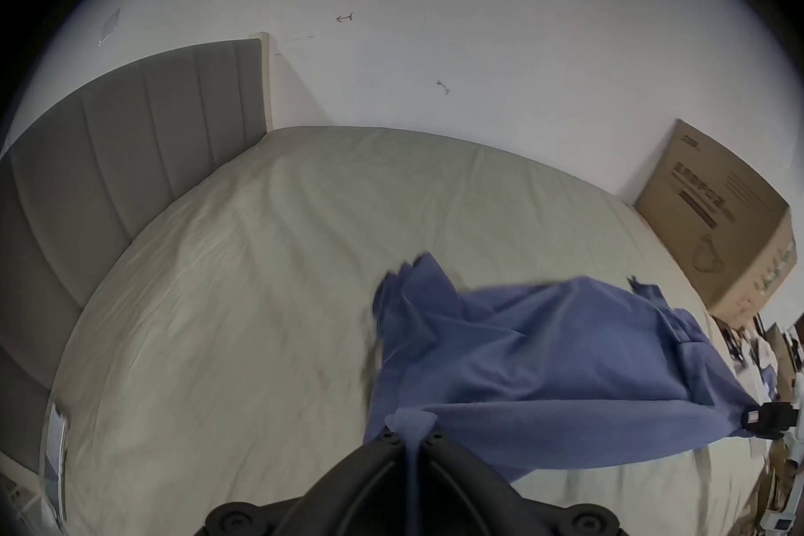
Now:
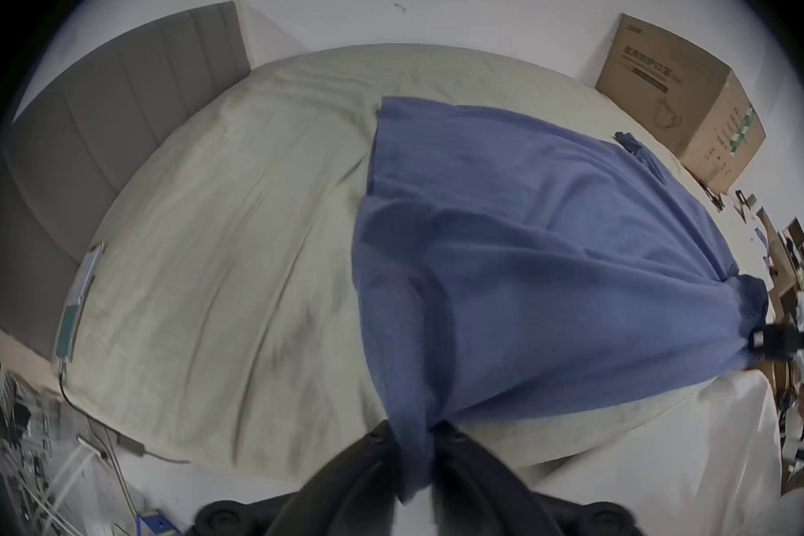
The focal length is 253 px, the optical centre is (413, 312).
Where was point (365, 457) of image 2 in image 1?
on the gripper
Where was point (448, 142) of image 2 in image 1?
hidden
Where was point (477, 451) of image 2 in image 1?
on the gripper
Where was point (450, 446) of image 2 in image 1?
on the gripper
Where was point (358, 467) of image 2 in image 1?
on the gripper
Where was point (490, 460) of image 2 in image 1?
on the gripper
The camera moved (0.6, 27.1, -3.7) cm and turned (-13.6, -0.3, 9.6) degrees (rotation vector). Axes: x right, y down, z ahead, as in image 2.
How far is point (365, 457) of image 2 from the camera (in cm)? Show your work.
Same point in image 1: it moves with the camera, so can't triangulate
Depth ≈ 7.5 cm
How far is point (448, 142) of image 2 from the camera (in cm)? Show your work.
Same point in image 1: hidden, so can't triangulate
Depth ≈ 21.4 cm
